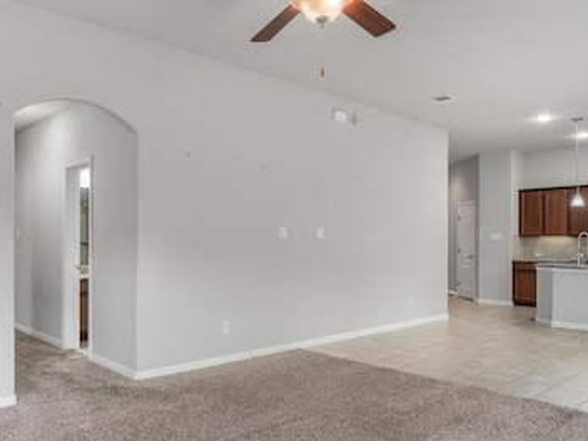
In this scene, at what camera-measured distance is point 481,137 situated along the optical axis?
937 centimetres

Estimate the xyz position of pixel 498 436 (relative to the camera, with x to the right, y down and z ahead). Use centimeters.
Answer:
(129, 139, 336)

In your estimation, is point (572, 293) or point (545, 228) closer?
point (572, 293)

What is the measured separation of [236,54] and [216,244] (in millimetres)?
1842

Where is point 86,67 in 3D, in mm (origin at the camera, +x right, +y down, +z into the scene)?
(-1730, -1259, 4174)

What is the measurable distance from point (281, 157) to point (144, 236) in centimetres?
199

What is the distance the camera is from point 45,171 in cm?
611

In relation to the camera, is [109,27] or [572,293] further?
[572,293]

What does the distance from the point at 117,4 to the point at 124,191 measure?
158 centimetres

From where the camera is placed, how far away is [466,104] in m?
7.16

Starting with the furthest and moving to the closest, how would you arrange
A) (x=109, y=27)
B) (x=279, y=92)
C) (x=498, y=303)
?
(x=498, y=303), (x=279, y=92), (x=109, y=27)

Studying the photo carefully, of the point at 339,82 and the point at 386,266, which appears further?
the point at 386,266

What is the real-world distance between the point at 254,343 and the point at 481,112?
4637 millimetres

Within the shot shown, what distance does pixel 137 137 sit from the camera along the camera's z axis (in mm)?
4506

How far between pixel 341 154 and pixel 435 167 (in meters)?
2.30

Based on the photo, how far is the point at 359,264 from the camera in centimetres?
687

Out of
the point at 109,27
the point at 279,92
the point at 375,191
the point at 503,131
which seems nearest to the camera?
the point at 109,27

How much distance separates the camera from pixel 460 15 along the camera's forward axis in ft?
14.5

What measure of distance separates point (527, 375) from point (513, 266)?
591cm

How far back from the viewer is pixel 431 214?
828 centimetres

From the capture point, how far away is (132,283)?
446 cm

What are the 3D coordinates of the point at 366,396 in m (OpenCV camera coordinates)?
(0.57, 1.42, 4.10)

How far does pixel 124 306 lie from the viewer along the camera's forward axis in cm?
457
